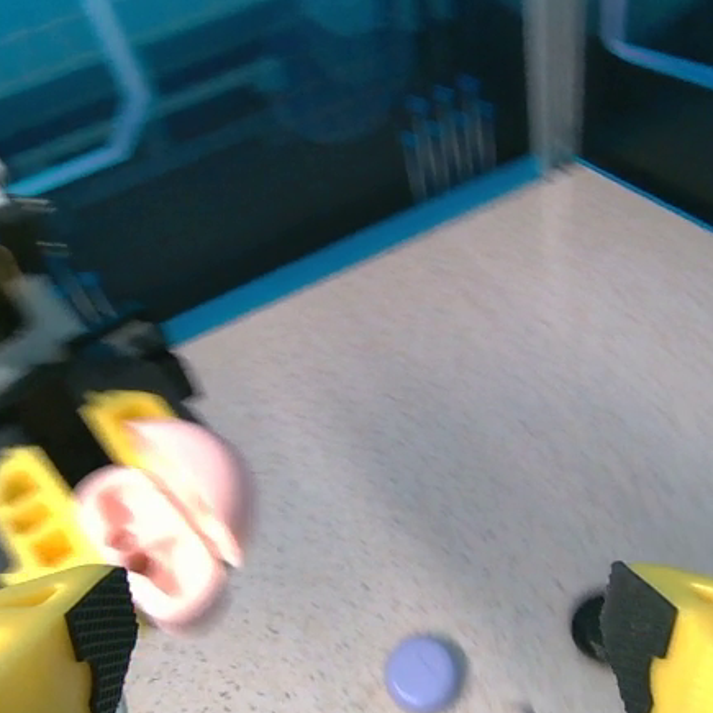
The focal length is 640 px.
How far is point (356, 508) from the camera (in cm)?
54.0
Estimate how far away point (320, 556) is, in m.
0.52
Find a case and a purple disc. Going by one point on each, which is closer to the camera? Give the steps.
Case: pixel (159, 523), depth ≈ 16.5 cm
Purple disc: pixel (422, 672), depth ≈ 41.7 cm
Compare the depths: 16.5 < 41.7
Answer: case
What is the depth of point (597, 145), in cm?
85.4
